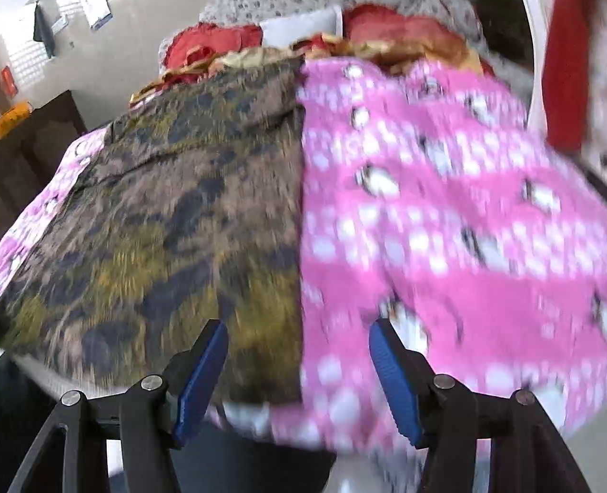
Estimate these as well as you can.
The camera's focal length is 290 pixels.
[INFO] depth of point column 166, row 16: 102.2 cm
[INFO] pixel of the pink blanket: column 442, row 239
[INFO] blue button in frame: false
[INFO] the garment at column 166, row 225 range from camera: 25.7 cm
